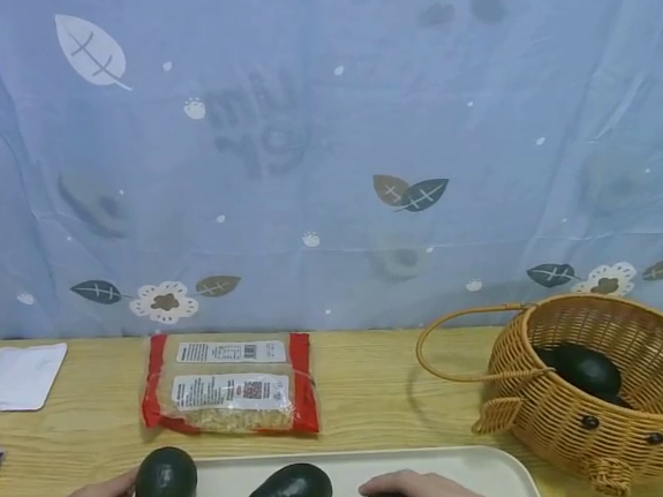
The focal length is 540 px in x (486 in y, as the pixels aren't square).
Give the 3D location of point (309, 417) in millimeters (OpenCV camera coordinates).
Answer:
(-27, 224, 636)

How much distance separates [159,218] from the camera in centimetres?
64.2

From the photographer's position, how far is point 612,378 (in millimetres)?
671

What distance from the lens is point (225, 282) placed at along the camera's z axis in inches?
28.50

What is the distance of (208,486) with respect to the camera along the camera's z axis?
0.56 meters

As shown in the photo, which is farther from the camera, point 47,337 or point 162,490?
point 47,337

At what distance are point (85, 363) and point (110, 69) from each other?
440 millimetres

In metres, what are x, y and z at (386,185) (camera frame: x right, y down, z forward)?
(0.063, -0.081, 0.638)

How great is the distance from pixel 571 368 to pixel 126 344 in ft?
1.96

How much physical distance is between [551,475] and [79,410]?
55.9cm

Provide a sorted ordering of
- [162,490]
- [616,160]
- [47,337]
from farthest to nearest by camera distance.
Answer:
[47,337]
[616,160]
[162,490]

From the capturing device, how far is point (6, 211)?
1.999ft

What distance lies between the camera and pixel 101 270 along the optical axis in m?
0.68

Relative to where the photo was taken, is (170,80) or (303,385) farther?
(303,385)

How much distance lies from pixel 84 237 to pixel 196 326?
21.6cm

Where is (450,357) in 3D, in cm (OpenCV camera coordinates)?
(16.0, 16.3, 74.1)

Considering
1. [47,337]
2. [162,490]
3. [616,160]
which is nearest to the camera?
[162,490]

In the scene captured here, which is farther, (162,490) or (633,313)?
(633,313)

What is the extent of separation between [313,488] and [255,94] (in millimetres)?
446

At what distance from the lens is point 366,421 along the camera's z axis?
66.9 centimetres

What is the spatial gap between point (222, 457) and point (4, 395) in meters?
0.30

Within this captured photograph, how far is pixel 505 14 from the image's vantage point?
533 mm

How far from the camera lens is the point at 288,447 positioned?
0.63 metres
